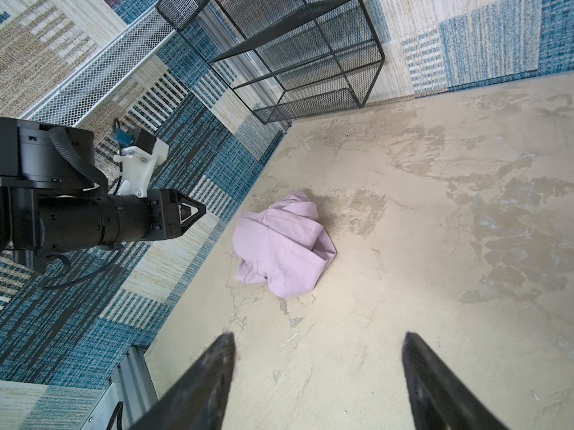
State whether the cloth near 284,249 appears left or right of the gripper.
Left, that's it.
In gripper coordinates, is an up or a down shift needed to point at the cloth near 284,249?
The gripper should go down.
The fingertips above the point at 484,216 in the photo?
No.
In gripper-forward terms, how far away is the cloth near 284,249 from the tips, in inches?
10.3 in along the approach axis.
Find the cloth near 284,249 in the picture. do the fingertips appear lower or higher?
The fingertips are lower in the picture.
